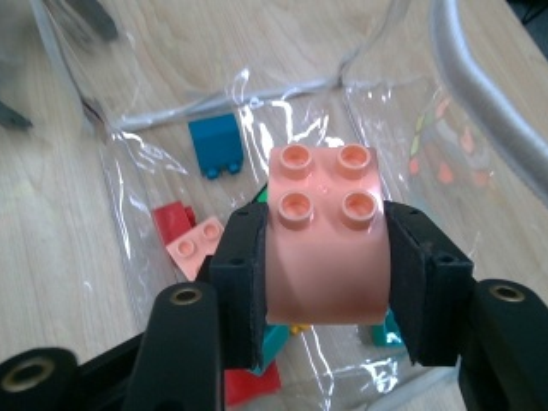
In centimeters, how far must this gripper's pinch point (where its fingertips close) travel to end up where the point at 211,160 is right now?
16.2

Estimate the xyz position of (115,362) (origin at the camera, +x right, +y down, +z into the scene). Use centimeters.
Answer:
(-2.7, 2.6, 6.4)

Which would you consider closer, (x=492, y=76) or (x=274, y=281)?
(x=274, y=281)

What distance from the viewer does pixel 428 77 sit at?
1.098 feet

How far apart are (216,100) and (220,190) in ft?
0.243

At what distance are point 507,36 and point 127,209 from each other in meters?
0.396

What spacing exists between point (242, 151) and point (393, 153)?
0.126 metres

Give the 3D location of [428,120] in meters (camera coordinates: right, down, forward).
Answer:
(0.136, -0.074, 0.318)

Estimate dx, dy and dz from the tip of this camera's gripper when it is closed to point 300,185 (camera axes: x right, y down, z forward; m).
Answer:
(-0.007, -0.013, 0.000)

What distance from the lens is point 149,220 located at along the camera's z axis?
0.257 meters

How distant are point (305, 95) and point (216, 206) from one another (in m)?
0.120

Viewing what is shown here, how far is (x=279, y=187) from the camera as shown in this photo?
0.111 metres

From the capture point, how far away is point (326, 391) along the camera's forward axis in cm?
23.5

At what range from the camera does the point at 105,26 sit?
0.952ft

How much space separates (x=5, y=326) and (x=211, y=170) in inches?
6.01

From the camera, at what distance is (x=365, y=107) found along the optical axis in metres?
0.312

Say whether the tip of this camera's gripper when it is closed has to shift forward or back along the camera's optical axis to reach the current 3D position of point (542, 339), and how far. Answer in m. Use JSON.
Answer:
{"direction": "back", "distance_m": 0.058}

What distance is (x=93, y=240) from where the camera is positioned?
0.814ft

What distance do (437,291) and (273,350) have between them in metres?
0.145

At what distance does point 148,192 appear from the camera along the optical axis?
0.862ft

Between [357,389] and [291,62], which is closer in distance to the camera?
[357,389]

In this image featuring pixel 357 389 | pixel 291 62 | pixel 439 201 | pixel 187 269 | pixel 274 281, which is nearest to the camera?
pixel 274 281

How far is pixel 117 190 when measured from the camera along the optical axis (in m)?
0.261

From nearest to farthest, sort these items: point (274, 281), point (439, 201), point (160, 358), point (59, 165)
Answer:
point (160, 358) → point (274, 281) → point (59, 165) → point (439, 201)

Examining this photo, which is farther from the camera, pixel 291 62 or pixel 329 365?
pixel 291 62

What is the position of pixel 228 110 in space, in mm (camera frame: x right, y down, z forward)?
(-35, -74, 291)

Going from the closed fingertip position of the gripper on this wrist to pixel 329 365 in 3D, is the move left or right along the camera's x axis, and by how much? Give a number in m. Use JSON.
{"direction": "right", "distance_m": 0.021}
